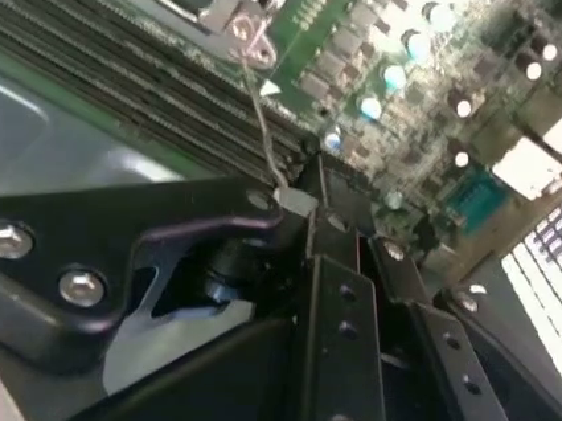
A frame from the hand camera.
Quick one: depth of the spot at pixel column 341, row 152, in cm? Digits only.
22.2
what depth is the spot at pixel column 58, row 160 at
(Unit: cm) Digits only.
21.4
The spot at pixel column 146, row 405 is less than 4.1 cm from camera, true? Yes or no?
No.
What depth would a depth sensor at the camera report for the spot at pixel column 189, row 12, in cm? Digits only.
19.2
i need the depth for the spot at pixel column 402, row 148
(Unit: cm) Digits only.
22.3
